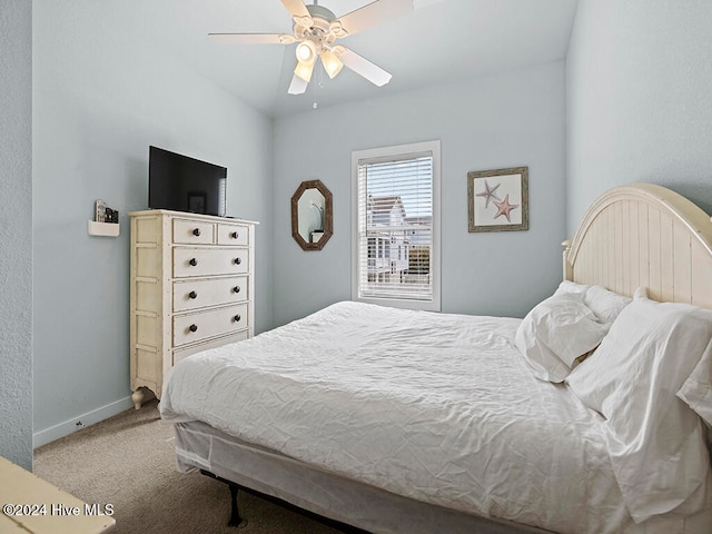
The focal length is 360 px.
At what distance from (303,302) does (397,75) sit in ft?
8.23

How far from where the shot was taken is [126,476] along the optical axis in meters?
1.86

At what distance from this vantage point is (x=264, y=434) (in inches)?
50.2

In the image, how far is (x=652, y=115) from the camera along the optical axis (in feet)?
4.12

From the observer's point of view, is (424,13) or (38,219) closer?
(38,219)

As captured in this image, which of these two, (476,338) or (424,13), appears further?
(424,13)

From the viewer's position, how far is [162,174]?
268 cm

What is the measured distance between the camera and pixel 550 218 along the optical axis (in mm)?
3055

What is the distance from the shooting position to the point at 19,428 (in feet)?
3.05

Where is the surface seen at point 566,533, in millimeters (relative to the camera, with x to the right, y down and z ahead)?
(525, 663, 890)

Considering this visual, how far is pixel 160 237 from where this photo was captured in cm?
246

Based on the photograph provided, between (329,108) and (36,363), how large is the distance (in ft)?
10.8

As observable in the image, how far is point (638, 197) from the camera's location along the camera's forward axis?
1277mm

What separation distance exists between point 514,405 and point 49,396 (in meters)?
2.65

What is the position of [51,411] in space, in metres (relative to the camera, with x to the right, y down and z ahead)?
(-1.89, 0.89, 2.22)

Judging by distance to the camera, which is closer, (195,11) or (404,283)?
(195,11)

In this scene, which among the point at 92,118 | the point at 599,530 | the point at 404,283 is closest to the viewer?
the point at 599,530

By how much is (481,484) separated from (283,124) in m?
4.09

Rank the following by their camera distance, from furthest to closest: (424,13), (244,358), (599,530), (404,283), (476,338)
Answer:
(404,283), (424,13), (476,338), (244,358), (599,530)

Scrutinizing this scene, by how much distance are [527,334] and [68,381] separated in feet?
9.00

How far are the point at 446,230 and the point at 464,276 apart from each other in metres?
0.46

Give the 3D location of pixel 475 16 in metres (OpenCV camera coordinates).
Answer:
(0.94, -1.98, 2.82)

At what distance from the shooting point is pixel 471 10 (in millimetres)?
2787
